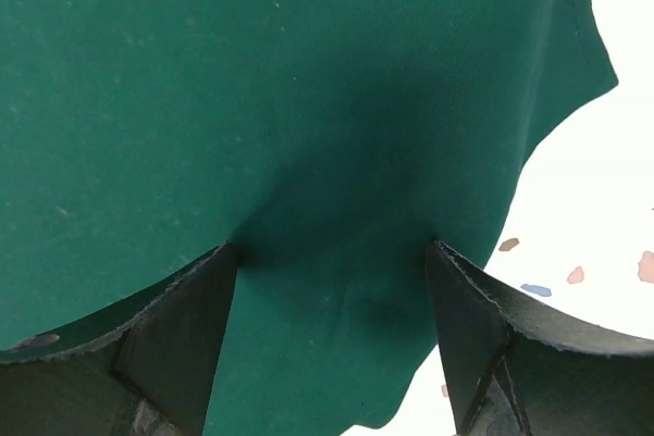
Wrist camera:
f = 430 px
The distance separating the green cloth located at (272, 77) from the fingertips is 6.1 cm.
